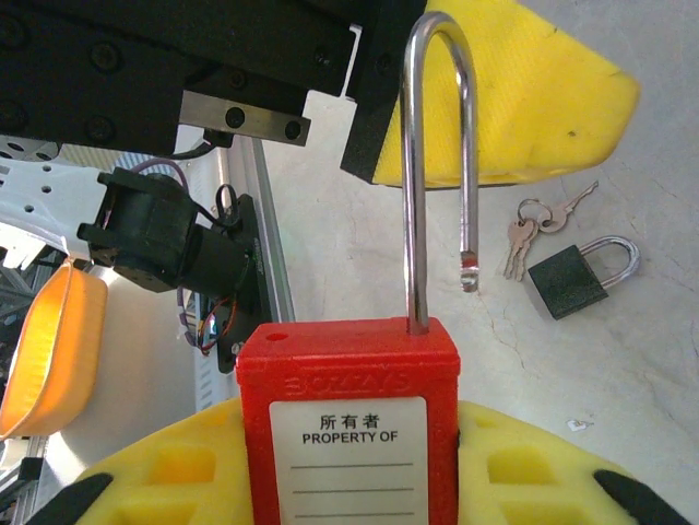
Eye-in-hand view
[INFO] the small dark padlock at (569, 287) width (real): 3.1 centimeters
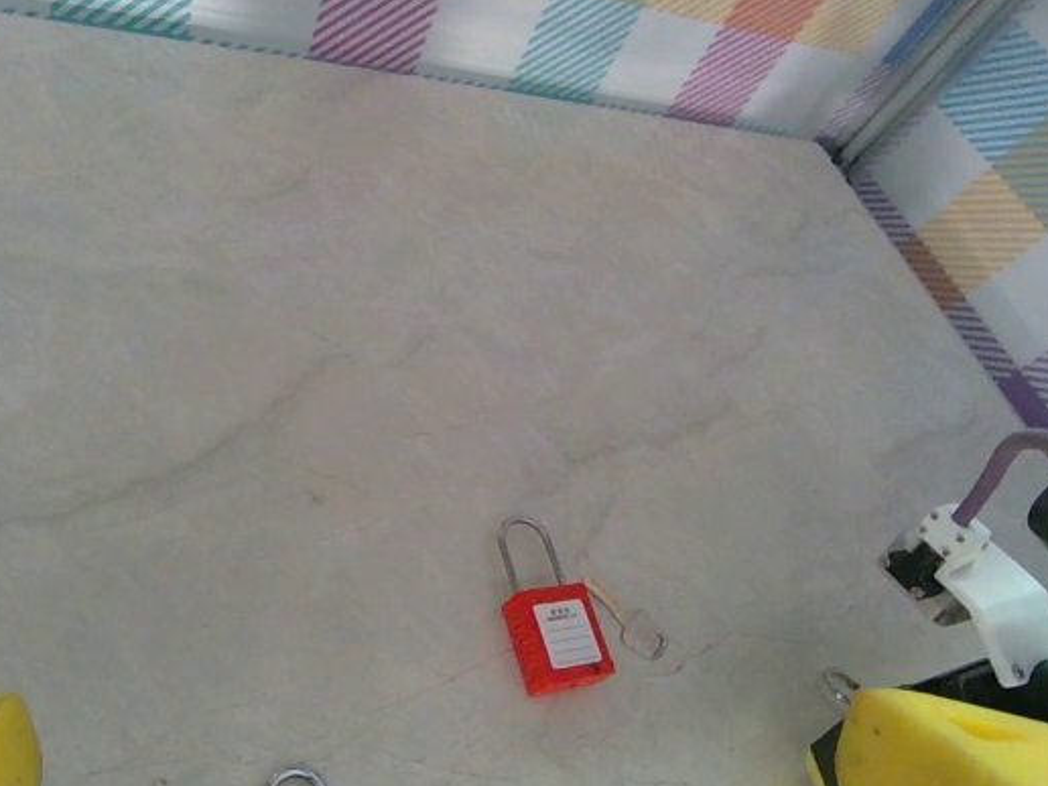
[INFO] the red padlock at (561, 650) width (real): 4.3 centimeters
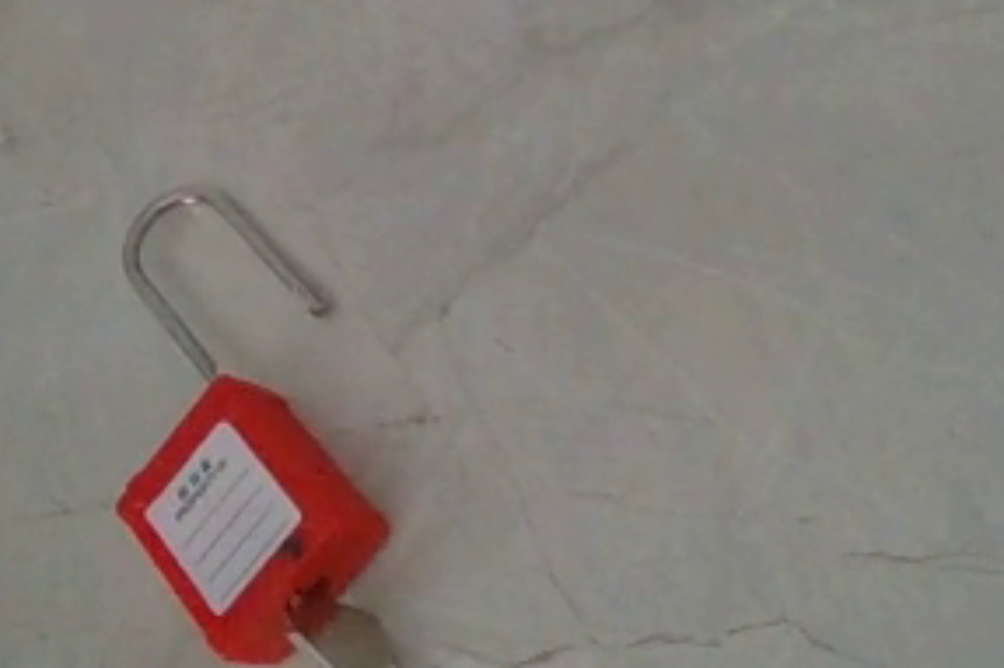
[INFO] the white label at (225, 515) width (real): 2.6 centimeters
